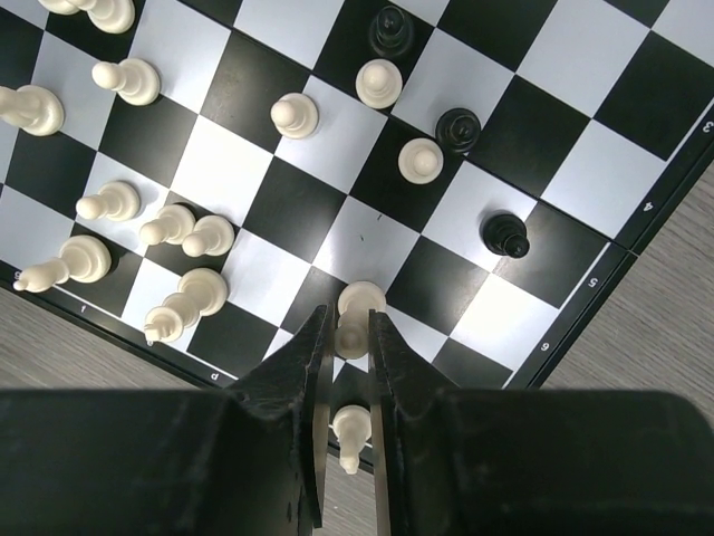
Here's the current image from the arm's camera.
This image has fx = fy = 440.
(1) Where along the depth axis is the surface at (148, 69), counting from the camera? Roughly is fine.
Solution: It's roughly 15 centimetres from the lens.
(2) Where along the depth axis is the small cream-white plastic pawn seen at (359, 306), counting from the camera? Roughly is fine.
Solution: It's roughly 16 centimetres from the lens.
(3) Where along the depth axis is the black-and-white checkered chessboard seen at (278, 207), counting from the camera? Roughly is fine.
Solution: It's roughly 17 centimetres from the lens.
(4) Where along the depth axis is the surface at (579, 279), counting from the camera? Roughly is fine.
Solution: It's roughly 17 centimetres from the lens.
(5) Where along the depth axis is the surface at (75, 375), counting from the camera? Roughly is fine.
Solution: It's roughly 22 centimetres from the lens.
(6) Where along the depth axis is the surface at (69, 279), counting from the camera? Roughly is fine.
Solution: It's roughly 18 centimetres from the lens.
